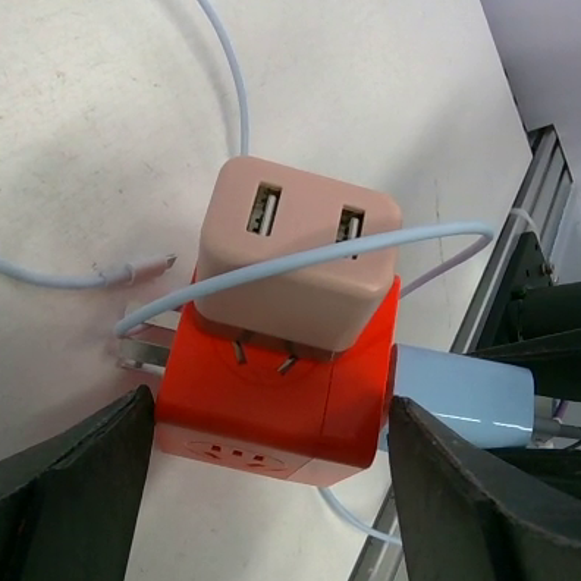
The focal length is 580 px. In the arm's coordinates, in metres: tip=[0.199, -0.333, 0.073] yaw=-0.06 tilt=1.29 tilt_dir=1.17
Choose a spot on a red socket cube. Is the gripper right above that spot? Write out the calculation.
Red socket cube: pixel (251, 423)
Going straight down, the gripper lands at: (269, 406)
Gap right in the picture ≈ -0.005 m
Gap up in the picture ≈ -0.004 m
Picture right, in the arm's axes = (cos(yaw), sin(yaw)) = (cos(-0.06), sin(-0.06)) = (0.998, -0.060)
Picture up, in the arm's axes = (-sin(yaw), cos(yaw)) = (0.060, 0.998)
Move = gap right × picture right + gap up × picture up = -0.005 × (0.998, -0.060) + (-0.004) × (0.060, 0.998) = (-0.005, -0.004) m
Target = tip + move = (0.199, -0.333) + (-0.005, -0.004) = (0.194, -0.337) m
Length of the move = √((-0.005)² + (-0.004)²) = 0.006 m
Lined up (within 0.02 m)? 0.006 < 0.02, so yes
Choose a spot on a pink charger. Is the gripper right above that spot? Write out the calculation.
Pink charger: pixel (295, 269)
Going straight down, the gripper lands at: (269, 406)
Gap right in the picture ≈ -0.027 m, ignoring height (the point only appears right of the landing spot because of the viewpoint)
Gap up in the picture ≈ 0.021 m
Picture right, in the arm's axes = (cos(yaw), sin(yaw)) = (cos(-0.06), sin(-0.06)) = (0.998, -0.060)
Picture up, in the arm's axes = (-sin(yaw), cos(yaw)) = (0.060, 0.998)
Move = gap right × picture right + gap up × picture up = -0.027 × (0.998, -0.060) + 0.021 × (0.060, 0.998) = (-0.026, 0.023) m
Target = tip + move = (0.199, -0.333) + (-0.026, 0.023) = (0.173, -0.310) m
Length of the move = √((-0.026)² + 0.023²) = 0.035 m
Lined up (within 0.02 m)? 0.035 ≥ 0.02, so no
